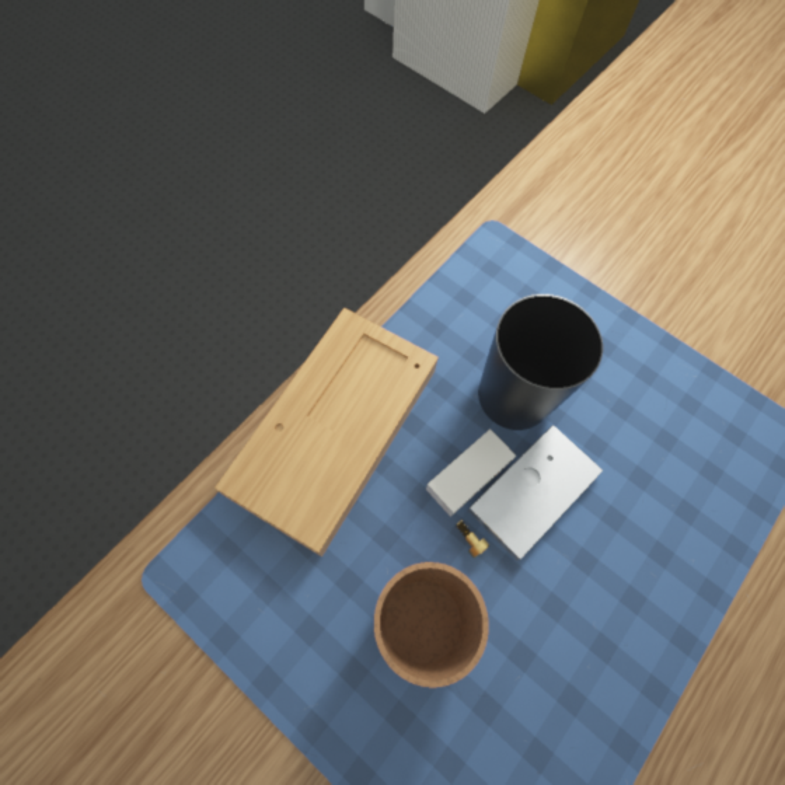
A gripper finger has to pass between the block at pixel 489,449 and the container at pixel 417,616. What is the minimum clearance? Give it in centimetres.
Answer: around 5.5 cm
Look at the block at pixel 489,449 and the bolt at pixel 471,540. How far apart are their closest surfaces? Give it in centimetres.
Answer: around 0.9 cm
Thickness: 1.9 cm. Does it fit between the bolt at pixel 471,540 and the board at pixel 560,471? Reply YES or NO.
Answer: NO
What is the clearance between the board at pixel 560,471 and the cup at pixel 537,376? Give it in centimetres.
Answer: around 1.0 cm
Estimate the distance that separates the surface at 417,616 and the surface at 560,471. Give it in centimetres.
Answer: around 18.5 cm
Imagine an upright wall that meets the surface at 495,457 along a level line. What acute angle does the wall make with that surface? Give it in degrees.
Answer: around 90°
